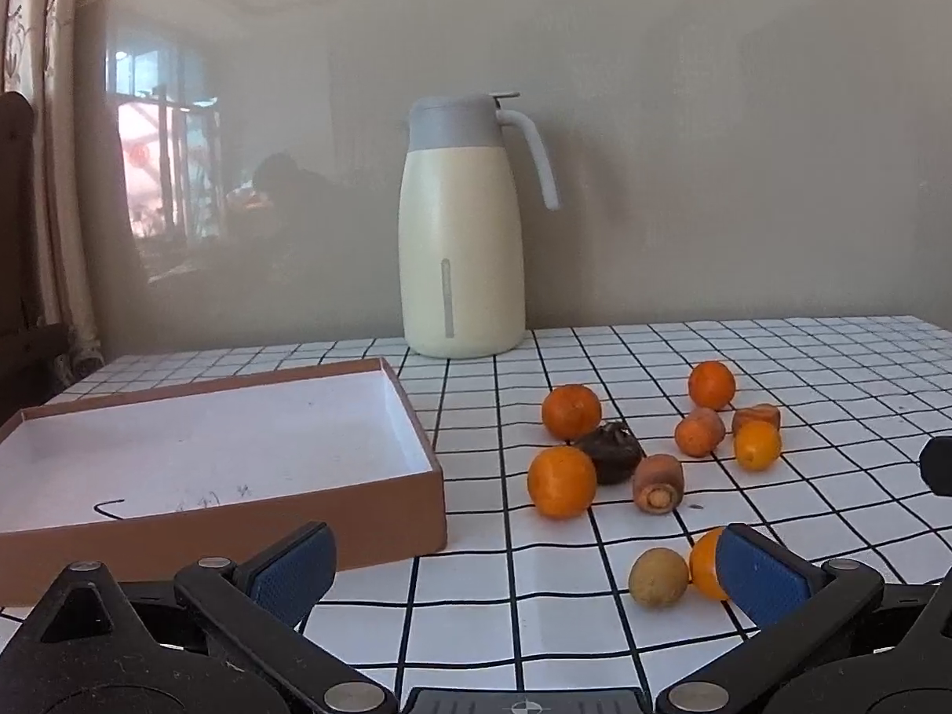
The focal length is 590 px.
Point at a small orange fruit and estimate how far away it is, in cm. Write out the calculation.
Pixel: (559, 473)
Edges: (561, 446), (561, 518)
Span in pixels = 518 - 446 = 72 px
Real span ≈ 3.9 cm
Depth = focal length · real span / span in pixels = 590 · 3.9 / 72 = 32.0 cm
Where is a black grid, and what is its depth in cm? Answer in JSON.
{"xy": [525, 600], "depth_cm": 25.5}
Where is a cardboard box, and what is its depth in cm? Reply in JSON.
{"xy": [145, 483], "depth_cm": 34.6}
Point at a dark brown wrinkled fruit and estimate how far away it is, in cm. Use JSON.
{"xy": [612, 444], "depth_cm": 35.2}
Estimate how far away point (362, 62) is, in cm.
62.7
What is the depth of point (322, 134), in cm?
65.2
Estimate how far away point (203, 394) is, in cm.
41.8
